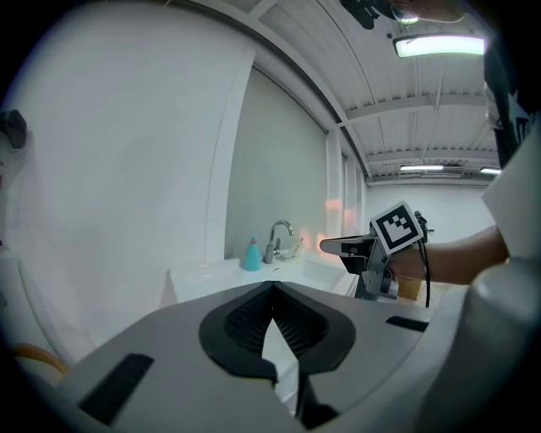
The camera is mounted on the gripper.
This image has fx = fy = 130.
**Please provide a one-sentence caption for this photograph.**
A gripper's wide-angle view of a washbasin area in a white room, with an arm and a marker-bearing device on the right.

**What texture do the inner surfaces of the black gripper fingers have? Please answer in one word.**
Ribbed

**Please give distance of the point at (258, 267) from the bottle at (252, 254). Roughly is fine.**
8 cm

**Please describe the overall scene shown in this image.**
The image is a wide-angle view from a gripper in a bright room with white walls and a white ceiling fitted with long lights. A white sink with a metallic faucet and a blue dispenser bottle stands near the centre, beneath a large pale panel. On the right, a person's arm extends toward a device that carries a black-and-white square marker.

